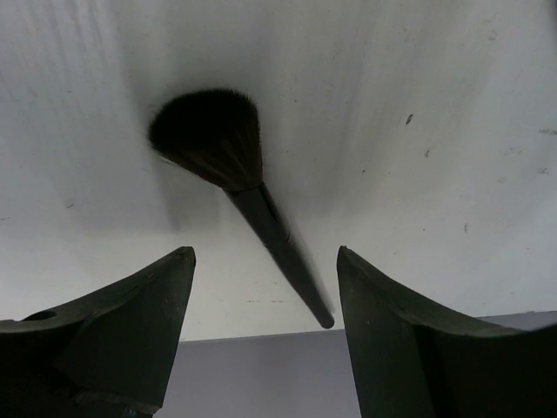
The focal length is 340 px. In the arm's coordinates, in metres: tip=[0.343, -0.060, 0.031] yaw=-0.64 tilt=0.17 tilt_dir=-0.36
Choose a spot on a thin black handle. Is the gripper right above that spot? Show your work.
Thin black handle: pixel (254, 202)
Spot straight below the gripper: (261, 235)
Error right in the image ~ -0.003 m
Error up in the image ~ 0.022 m
Image right, in the arm's axes = (cos(yaw), sin(yaw)) = (cos(-0.64), sin(-0.64)) = (0.802, -0.597)
Image up, in the arm's axes = (-sin(yaw), cos(yaw)) = (0.597, 0.802)
Move = error right * image right + error up * image up = -0.003 * (0.802, -0.597) + 0.022 * (0.597, 0.802) = (0.011, 0.019) m
Target = tip + move = (0.343, -0.060) + (0.011, 0.019) = (0.354, -0.041) m
Length of the move = sqrt(0.011**2 + 0.019**2) = 0.022 m
Lined up (within 0.02 m)? 0.022 >= 0.02, so no
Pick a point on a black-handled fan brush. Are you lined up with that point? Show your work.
Black-handled fan brush: pixel (205, 131)
Spot straight below the gripper: (261, 235)
Error right in the image ~ -0.017 m
Error up in the image ~ 0.056 m
Image right, in the arm's axes = (cos(yaw), sin(yaw)) = (cos(-0.64), sin(-0.64)) = (0.802, -0.597)
Image up, in the arm's axes = (-sin(yaw), cos(yaw)) = (0.597, 0.802)
Move = error right * image right + error up * image up = -0.017 * (0.802, -0.597) + 0.056 * (0.597, 0.802) = (0.020, 0.055) m
Target = tip + move = (0.343, -0.060) + (0.020, 0.055) = (0.363, -0.005) m
Length of the move = sqrt(0.020**2 + 0.055**2) = 0.059 m
Lined up (within 0.02 m)? 0.059 >= 0.02, so no
